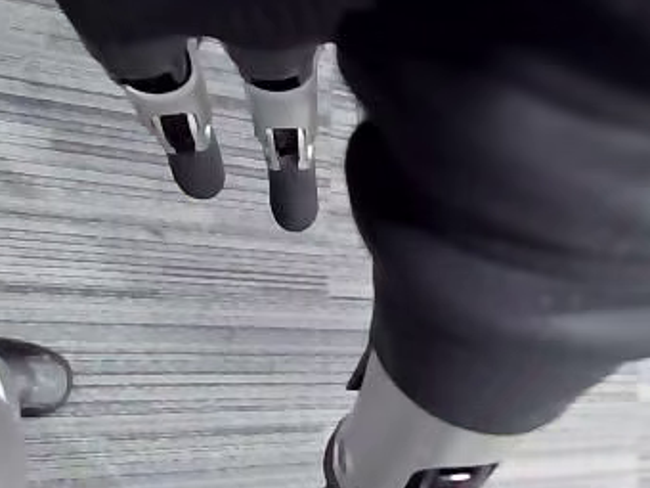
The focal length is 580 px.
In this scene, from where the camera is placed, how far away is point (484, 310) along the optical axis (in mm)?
68

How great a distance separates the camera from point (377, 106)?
66 mm

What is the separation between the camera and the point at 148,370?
0.567 metres

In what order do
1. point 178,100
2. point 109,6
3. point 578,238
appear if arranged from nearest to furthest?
point 578,238, point 109,6, point 178,100

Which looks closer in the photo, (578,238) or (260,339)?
(578,238)

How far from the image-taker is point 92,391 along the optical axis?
54.8 cm

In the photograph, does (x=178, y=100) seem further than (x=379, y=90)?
Yes

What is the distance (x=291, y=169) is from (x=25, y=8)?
489 mm

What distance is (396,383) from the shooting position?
0.302ft

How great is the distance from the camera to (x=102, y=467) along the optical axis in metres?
0.543

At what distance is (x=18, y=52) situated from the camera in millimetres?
561

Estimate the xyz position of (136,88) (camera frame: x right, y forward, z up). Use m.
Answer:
(-0.047, 0.153, 0.038)

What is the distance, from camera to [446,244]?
0.066 meters

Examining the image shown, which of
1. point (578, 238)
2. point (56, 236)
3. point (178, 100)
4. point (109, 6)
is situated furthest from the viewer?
point (56, 236)

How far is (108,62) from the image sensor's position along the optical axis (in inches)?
4.73

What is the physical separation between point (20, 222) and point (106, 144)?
0.105 meters

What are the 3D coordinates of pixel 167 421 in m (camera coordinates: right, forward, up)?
(-0.155, 0.567, -0.177)

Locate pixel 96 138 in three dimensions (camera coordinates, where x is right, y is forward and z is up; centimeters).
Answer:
(-21.5, 57.5, 9.6)

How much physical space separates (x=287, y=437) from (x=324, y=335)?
0.115 meters

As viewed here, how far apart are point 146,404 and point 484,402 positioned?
21.16 inches

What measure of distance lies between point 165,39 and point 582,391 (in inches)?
3.51

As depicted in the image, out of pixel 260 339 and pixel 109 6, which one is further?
pixel 260 339

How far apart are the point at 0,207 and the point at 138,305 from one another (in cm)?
14.3
